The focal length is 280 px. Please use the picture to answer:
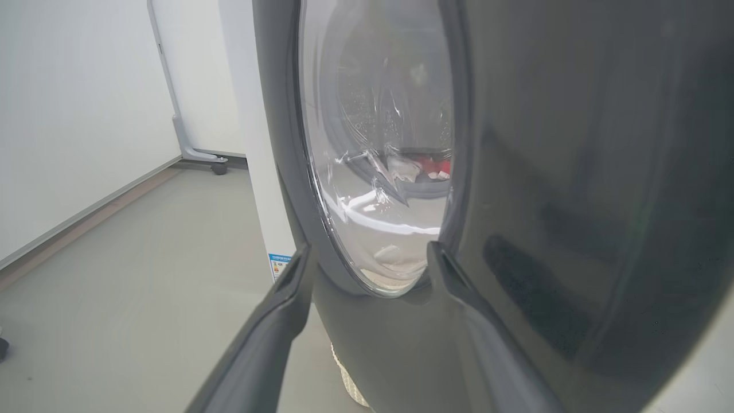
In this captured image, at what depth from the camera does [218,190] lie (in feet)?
2.914

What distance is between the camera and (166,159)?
0.888m

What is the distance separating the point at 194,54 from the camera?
776 mm

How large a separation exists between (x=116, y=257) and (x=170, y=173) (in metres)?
0.382

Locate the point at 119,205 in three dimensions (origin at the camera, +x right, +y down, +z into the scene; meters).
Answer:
(-0.712, 0.012, 0.788)

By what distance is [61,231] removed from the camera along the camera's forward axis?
27.20 inches

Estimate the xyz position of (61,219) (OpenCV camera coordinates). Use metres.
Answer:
(-0.763, 0.046, 0.667)

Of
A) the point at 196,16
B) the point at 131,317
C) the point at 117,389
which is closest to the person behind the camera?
the point at 117,389

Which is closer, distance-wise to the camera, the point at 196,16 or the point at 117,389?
the point at 117,389

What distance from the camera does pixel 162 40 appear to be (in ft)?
2.506

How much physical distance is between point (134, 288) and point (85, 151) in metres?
0.392

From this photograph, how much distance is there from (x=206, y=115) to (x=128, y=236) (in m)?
0.413

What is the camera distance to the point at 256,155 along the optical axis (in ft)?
1.384

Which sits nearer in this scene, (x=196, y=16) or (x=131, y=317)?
(x=131, y=317)

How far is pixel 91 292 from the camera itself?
22.07 inches

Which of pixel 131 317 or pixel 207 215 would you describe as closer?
pixel 131 317

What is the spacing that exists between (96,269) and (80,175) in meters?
0.261

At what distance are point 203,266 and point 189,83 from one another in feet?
1.827

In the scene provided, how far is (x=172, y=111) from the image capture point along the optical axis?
86.5 centimetres

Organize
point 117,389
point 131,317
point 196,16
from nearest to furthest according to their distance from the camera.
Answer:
point 117,389
point 131,317
point 196,16

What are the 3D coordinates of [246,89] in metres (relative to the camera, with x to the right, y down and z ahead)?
(-0.159, -0.147, 0.369)

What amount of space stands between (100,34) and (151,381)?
2.558ft

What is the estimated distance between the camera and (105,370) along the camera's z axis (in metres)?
0.440
